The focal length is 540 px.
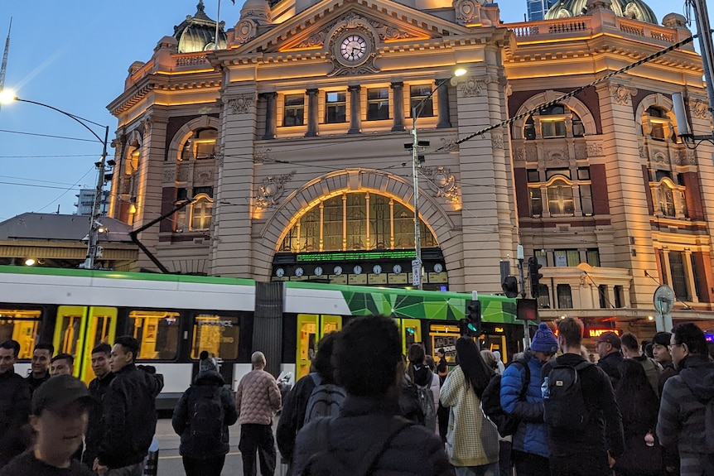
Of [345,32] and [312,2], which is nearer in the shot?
[345,32]

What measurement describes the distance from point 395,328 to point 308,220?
1196 inches

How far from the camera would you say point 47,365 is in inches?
262

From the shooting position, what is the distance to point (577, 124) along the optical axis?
3441 cm

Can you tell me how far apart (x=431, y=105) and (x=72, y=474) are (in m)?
31.5

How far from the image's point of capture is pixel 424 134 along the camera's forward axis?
31.6 metres

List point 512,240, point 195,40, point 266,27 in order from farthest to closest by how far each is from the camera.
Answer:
point 195,40, point 266,27, point 512,240

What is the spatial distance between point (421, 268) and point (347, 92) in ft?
47.4

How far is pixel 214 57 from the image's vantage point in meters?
34.3

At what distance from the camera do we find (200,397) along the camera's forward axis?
6520 millimetres

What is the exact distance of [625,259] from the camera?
31.2 meters

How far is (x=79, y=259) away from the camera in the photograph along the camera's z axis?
32.9 m

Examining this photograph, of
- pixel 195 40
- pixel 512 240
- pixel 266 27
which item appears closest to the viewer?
pixel 512 240

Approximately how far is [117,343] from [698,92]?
40.3 m

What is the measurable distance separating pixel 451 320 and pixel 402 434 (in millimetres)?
18440

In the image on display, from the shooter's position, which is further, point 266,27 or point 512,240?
point 266,27

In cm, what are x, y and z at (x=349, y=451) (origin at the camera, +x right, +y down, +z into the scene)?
(-3, 96, 239)

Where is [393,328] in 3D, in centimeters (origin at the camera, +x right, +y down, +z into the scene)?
(19, 47, 280)

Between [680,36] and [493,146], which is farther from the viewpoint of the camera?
[680,36]

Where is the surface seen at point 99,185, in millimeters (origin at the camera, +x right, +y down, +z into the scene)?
(-11926, -2420, 24844)

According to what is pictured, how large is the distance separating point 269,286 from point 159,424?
18.1 ft

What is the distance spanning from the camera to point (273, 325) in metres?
18.2

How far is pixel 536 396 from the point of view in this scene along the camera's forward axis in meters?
5.57
